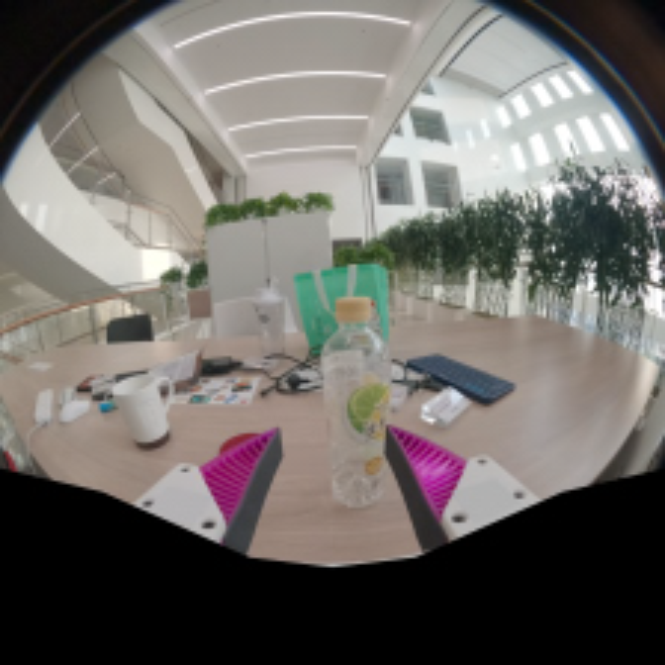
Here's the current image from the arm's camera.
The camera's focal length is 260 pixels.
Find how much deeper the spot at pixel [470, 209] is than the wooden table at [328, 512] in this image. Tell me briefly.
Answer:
It's 248 cm deeper.
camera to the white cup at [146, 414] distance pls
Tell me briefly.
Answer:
Looks like 31 cm.
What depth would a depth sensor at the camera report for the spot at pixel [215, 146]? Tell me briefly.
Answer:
It's 529 cm away.
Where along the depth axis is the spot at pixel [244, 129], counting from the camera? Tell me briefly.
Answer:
Maybe 535 cm.
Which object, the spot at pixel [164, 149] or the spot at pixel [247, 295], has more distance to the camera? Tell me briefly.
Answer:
The farther one is the spot at pixel [164, 149].
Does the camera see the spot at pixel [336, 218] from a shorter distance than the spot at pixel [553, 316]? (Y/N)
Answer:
N
